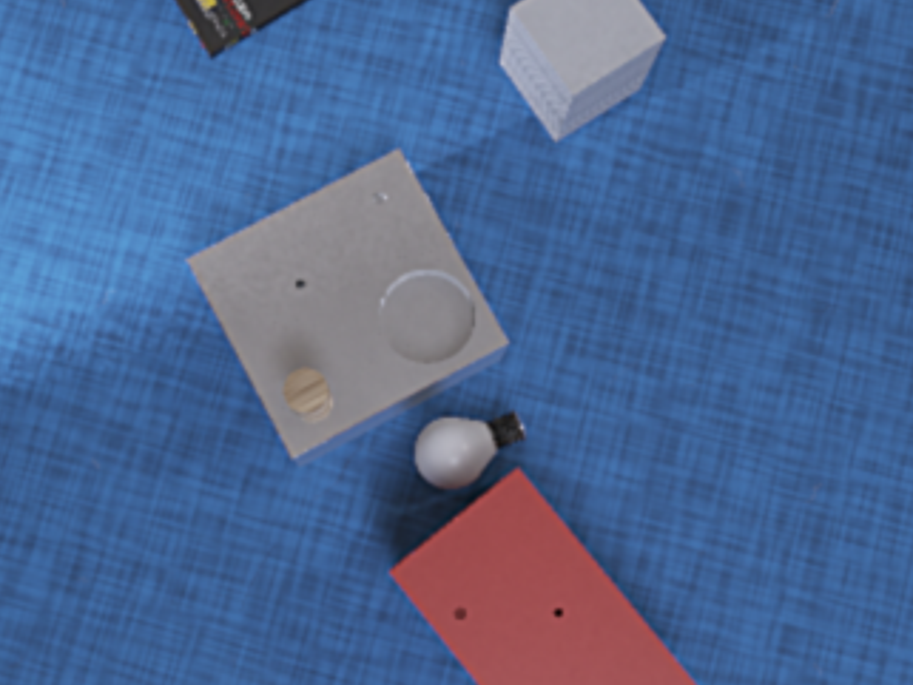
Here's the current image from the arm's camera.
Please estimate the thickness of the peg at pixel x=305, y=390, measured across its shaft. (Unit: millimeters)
20 millimeters

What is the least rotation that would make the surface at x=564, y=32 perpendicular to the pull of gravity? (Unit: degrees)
0 degrees

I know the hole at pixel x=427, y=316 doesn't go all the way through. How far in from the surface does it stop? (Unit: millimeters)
9 millimeters

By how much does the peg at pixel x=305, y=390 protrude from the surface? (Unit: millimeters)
32 millimeters

